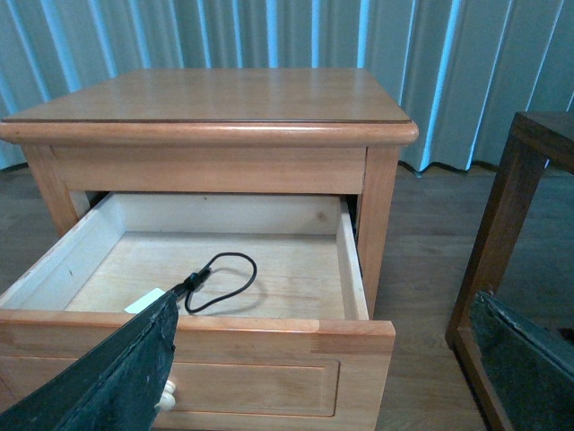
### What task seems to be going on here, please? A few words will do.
Opening or closing a drawer

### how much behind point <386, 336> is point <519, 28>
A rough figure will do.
Approx. 0.92 m.

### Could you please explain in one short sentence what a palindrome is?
A palindrome is a word or phrase that reads the same forwards and backwards.

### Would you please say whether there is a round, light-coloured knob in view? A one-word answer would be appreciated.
Yes

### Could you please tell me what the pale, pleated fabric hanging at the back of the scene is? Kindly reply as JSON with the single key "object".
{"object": "curtain"}

